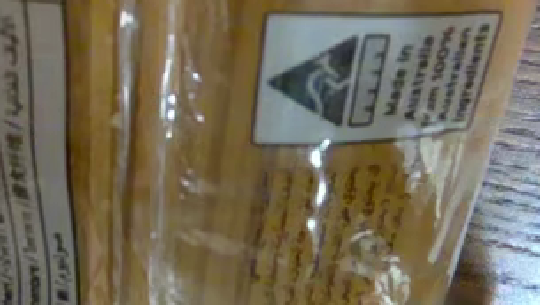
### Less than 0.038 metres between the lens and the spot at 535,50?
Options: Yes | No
No

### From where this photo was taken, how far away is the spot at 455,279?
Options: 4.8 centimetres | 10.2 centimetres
10.2 centimetres

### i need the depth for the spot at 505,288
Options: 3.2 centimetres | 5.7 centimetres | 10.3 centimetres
10.3 centimetres

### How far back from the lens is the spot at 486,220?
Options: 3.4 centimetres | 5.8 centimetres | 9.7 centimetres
9.7 centimetres

